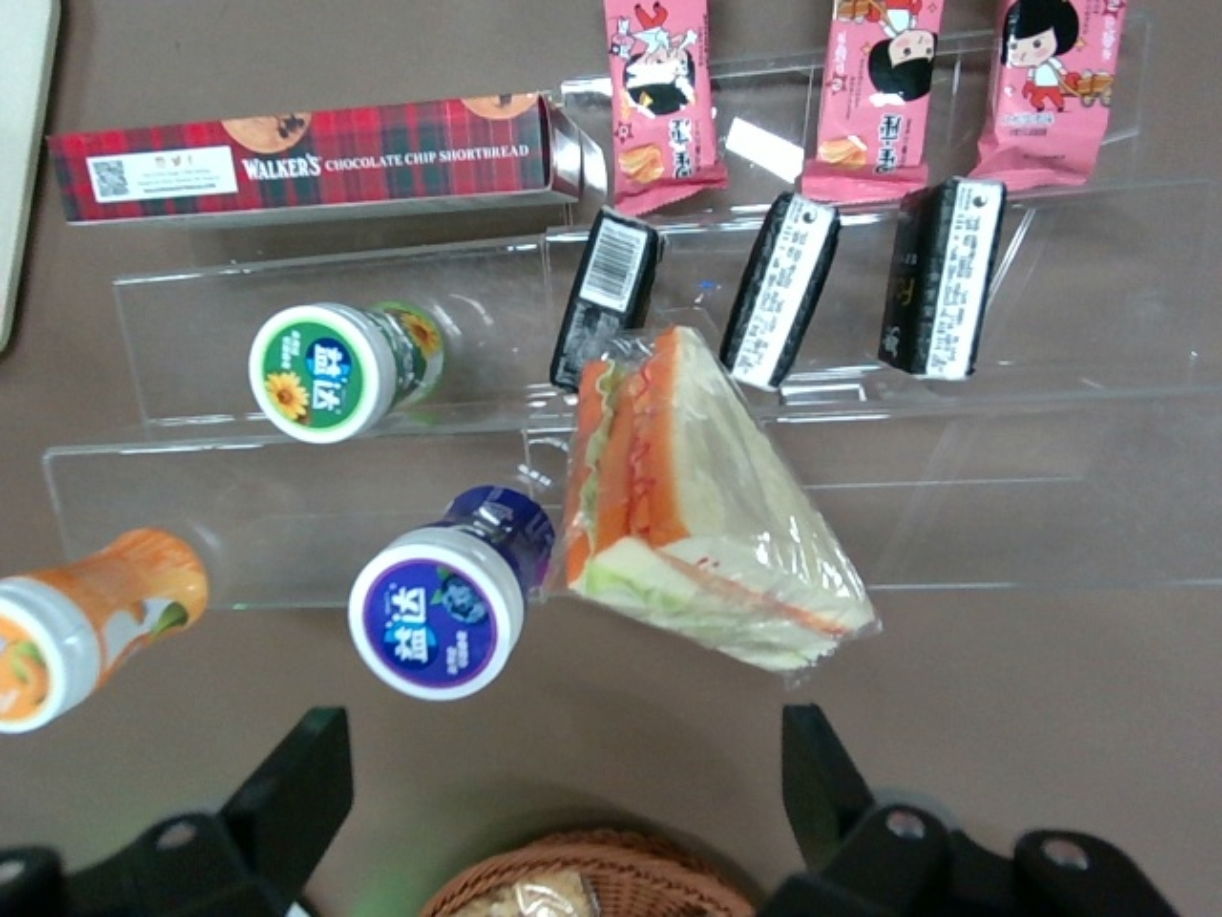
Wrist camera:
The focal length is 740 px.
Query: Planning a pinch grasp on the blue-capped jar at pixel (440, 600): how wide is it? Answer in mm. Roughly is fine.
Result: 51 mm.
Query: I'd like the distance from the camera to the blue-capped jar at pixel (440, 600). Answer in mm. Roughly is fine.
Result: 232 mm.
